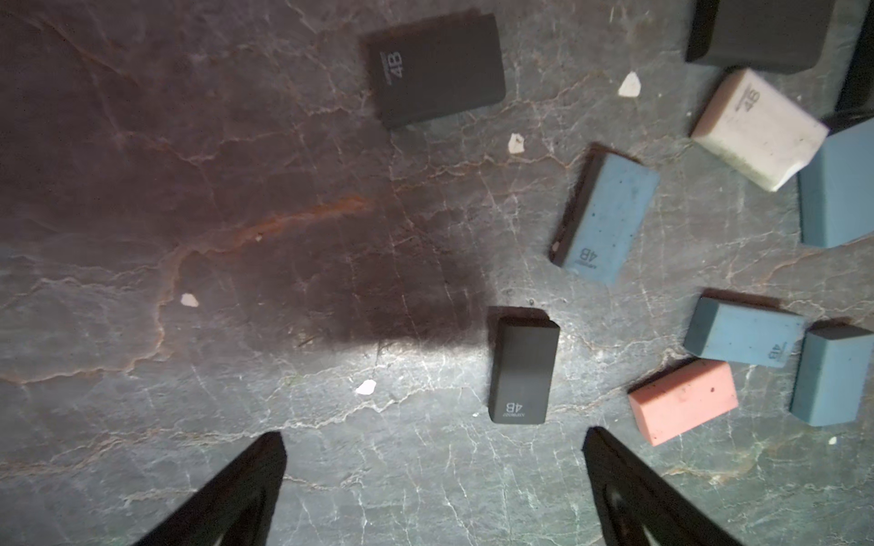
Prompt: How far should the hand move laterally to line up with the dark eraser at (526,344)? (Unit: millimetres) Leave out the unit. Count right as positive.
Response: 39

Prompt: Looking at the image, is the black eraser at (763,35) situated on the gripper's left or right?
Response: right

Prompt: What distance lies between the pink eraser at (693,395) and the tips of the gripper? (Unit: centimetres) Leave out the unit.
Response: 12.9

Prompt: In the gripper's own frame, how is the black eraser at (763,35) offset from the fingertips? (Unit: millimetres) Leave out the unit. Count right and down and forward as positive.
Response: 118, -109, 71

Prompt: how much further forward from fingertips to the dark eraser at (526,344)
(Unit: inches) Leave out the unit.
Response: 1.6

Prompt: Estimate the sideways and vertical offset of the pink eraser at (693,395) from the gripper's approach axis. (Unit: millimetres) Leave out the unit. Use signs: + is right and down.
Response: 120, 24

